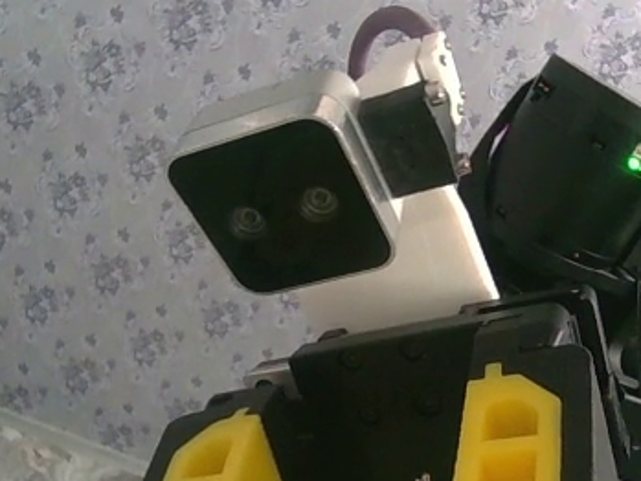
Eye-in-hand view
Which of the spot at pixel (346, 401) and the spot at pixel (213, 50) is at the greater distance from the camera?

spot at pixel (213, 50)

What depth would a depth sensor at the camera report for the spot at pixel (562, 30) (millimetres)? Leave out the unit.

604

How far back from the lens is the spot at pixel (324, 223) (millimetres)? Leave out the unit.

162

